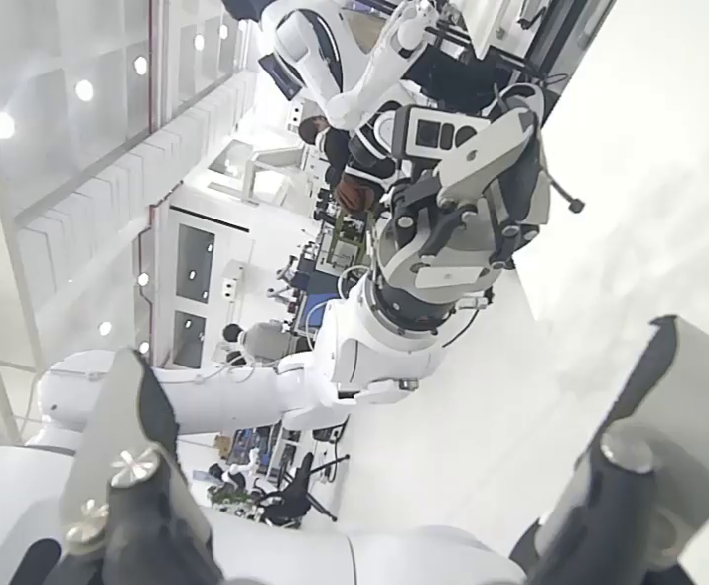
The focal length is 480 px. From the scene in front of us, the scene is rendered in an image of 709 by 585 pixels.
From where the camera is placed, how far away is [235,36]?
6.357 metres

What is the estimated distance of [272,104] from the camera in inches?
254.40

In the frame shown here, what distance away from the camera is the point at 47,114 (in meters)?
4.968

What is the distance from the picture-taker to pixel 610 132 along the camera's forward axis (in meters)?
0.406

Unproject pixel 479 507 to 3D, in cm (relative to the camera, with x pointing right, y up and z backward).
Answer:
(51.8, -86.8, -171.7)

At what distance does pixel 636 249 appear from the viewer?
323 millimetres

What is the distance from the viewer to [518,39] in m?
2.445

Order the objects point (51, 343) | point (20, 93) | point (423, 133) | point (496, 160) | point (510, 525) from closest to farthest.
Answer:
point (496, 160)
point (423, 133)
point (510, 525)
point (20, 93)
point (51, 343)

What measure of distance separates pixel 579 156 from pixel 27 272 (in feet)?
18.884

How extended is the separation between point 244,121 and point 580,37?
210.25 inches

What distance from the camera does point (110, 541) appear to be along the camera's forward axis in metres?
0.073

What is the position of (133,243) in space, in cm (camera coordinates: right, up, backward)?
(-291.9, 63.0, -631.9)

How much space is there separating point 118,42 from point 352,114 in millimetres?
5270

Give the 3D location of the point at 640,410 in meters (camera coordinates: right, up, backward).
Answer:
(0.051, -0.021, -0.075)

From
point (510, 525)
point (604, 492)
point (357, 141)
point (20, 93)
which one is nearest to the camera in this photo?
point (604, 492)

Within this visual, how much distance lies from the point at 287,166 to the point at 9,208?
3.038 m

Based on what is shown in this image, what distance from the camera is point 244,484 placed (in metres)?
4.476

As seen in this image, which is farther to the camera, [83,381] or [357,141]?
[357,141]

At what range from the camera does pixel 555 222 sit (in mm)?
451

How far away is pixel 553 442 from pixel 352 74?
136.7cm

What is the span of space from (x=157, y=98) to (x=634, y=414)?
6917mm

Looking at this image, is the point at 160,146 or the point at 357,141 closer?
the point at 357,141

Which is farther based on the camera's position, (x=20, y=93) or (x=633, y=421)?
(x=20, y=93)
